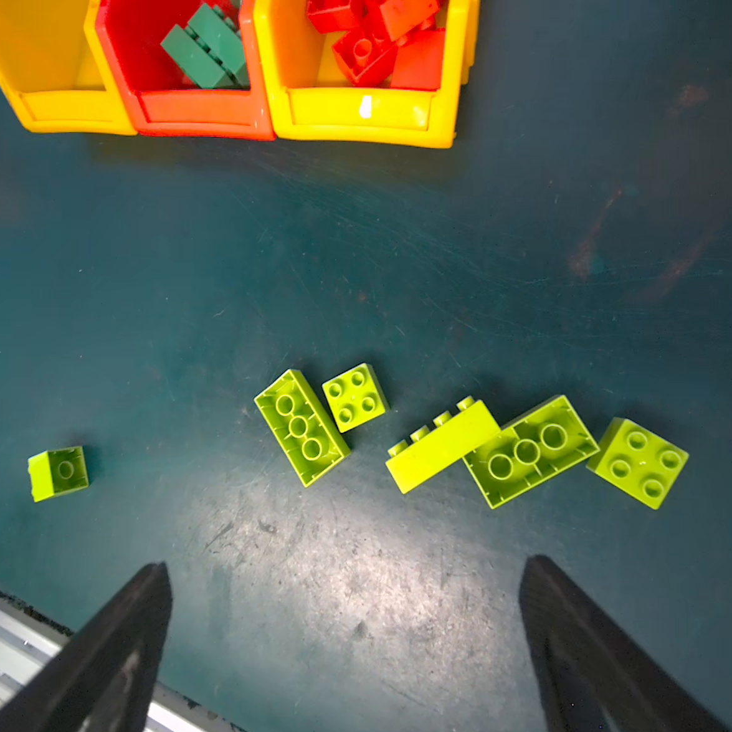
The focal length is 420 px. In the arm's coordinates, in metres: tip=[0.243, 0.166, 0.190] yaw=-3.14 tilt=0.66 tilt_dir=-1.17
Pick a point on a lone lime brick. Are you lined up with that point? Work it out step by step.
Lone lime brick: pixel (58, 473)
Going straight down, the gripper lands at: (418, 489)
Offset right in the picture ≈ -0.270 m
Offset up in the picture ≈ 0.001 m
Picture right, in the arm's axes = (cos(yaw), sin(yaw)) = (cos(-3.14), sin(-3.14)) = (-1.000, -0.002)
Picture up, in the arm's axes = (-sin(yaw), cos(yaw)) = (0.002, -1.000)
Move = offset right × picture right + offset up × picture up = -0.270 × (-1.000, -0.002) + 0.001 × (0.002, -1.000) = (0.270, 0.000) m
New position = tip + move = (0.243, 0.166) + (0.270, 0.000) = (0.513, 0.166) m
Distance to move = √(0.270² + 0.000²) = 0.270 m
Lined up (within 0.02 m)? 0.270 ≥ 0.02, so no
